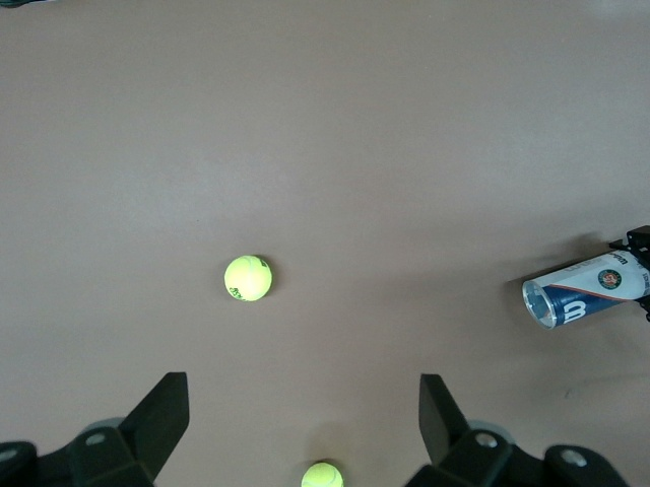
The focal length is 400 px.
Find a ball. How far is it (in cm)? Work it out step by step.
Pixel: (247, 278)
Opposite edges: (224, 278), (271, 278)
Size in pixels = 271 - 224 = 47 px
Physical size ≈ 6.8 cm
Depth = focal length · physical size / size in pixels = 400 · 6.8 / 47 = 57.9 cm
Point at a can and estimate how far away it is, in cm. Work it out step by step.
Pixel: (594, 284)
Opposite edges: (578, 263), (595, 311)
Size in pixels = √((595 - 578)² + (311 - 263)²) = 51 px
Physical size ≈ 7.3 cm
Depth = focal length · physical size / size in pixels = 400 · 7.3 / 51 = 57.3 cm
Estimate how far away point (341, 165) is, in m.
0.599
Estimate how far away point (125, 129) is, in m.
0.596
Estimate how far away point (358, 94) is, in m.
0.588
